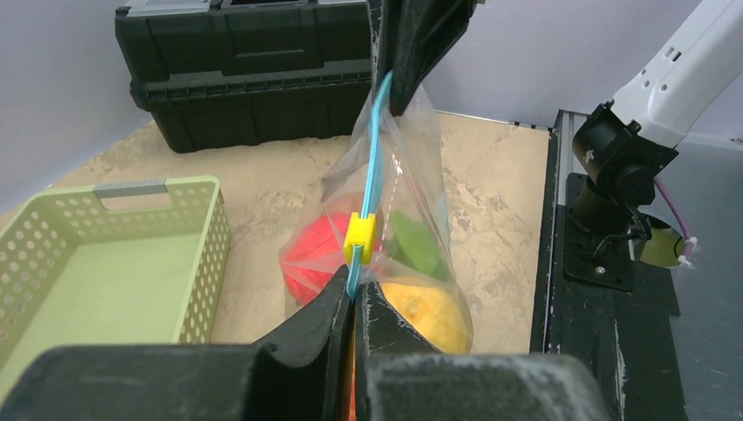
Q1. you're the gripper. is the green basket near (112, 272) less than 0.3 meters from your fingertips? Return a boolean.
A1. False

